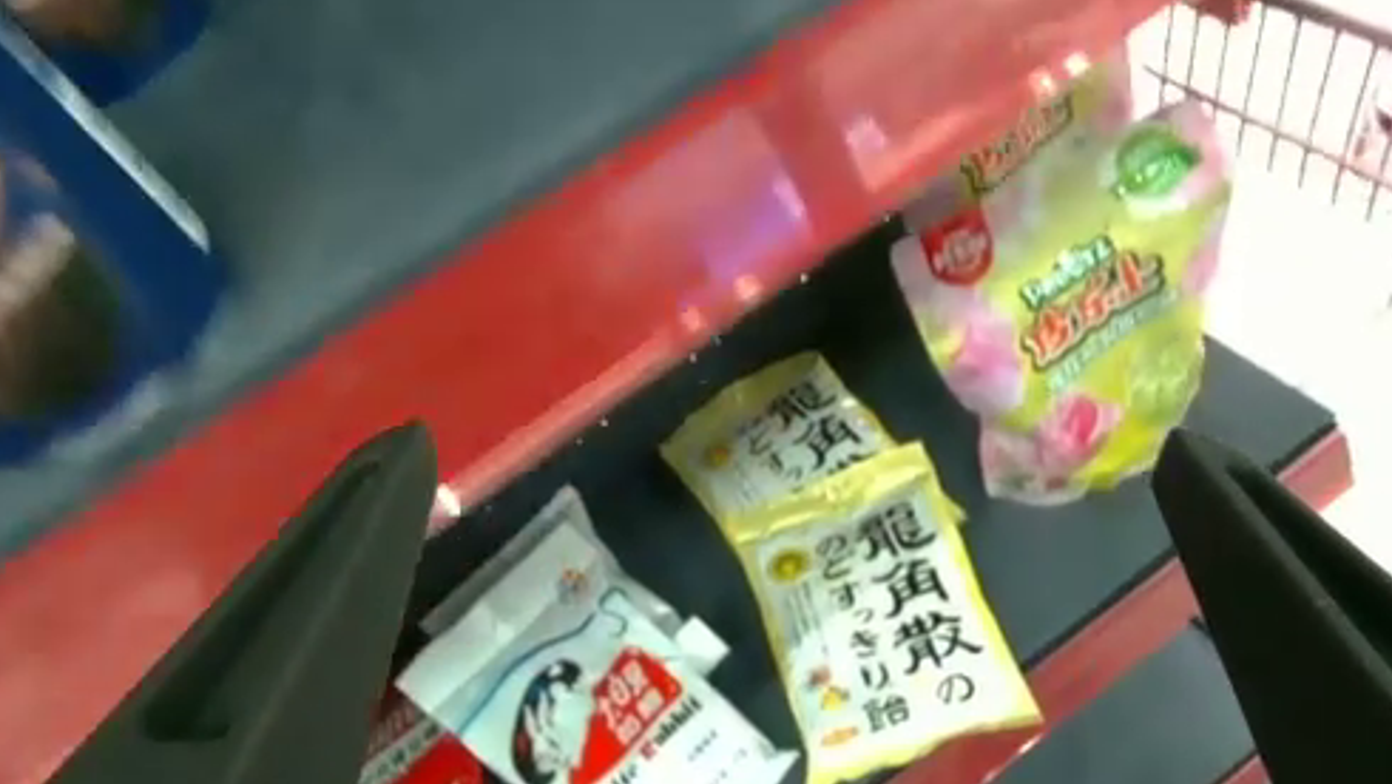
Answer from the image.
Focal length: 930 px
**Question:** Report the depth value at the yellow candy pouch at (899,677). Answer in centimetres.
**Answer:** 51.5 cm.

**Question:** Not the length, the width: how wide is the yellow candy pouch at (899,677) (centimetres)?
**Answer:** 12.3 cm.

